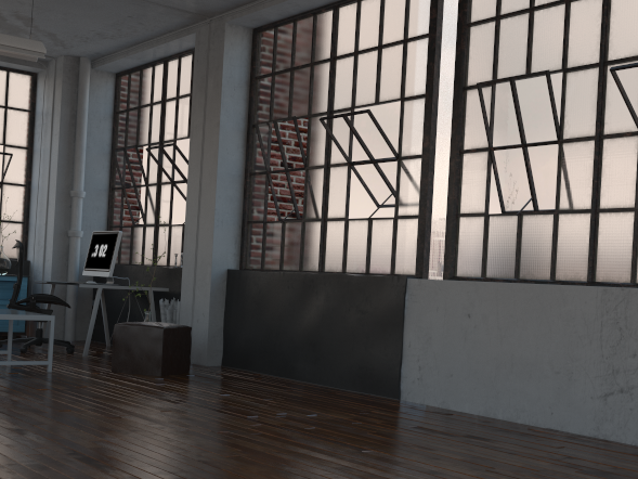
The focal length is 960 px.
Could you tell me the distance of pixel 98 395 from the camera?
638 cm

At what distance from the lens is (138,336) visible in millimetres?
7823

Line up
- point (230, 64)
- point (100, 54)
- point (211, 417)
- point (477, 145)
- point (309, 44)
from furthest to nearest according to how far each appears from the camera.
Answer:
point (100, 54)
point (230, 64)
point (309, 44)
point (477, 145)
point (211, 417)

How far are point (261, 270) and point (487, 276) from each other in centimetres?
281

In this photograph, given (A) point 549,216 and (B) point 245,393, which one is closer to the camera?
(A) point 549,216

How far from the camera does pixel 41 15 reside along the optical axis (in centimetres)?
961

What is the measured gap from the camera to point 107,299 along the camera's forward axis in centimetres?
1109

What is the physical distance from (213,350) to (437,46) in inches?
140

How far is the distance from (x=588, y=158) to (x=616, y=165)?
0.72ft

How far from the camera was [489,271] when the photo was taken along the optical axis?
256 inches

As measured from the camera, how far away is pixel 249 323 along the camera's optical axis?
339 inches

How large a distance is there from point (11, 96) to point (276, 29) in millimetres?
4377

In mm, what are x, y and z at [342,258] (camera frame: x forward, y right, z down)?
(7816, 196, 155)

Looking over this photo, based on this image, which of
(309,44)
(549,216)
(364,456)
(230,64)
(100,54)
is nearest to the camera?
(364,456)

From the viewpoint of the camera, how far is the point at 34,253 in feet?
37.9

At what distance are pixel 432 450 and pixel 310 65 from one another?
447 cm

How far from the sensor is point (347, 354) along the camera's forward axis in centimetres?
743

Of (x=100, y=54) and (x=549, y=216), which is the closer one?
(x=549, y=216)

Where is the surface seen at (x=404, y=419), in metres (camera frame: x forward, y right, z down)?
(5.88, 0.53, 1.12)

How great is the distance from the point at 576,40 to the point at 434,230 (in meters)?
34.9

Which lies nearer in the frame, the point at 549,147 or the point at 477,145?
the point at 549,147

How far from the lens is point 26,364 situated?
7.52 meters

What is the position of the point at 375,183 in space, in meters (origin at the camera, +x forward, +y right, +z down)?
(7.81, 0.46, -0.45)
